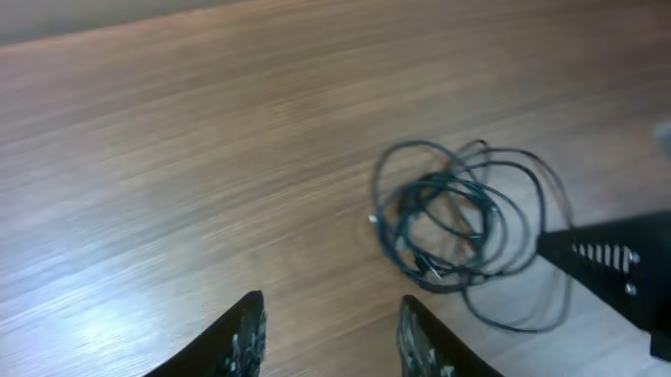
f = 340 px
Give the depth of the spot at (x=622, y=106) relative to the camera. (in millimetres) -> Relative to the camera, the spot at (x=622, y=106) sits at a depth of 446 mm.
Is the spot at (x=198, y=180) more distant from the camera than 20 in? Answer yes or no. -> No.
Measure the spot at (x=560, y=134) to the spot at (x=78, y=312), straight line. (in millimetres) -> The vector from the spot at (x=560, y=134) to the spot at (x=78, y=312) has a length of 548 mm.
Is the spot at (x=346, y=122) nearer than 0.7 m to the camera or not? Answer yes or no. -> Yes.
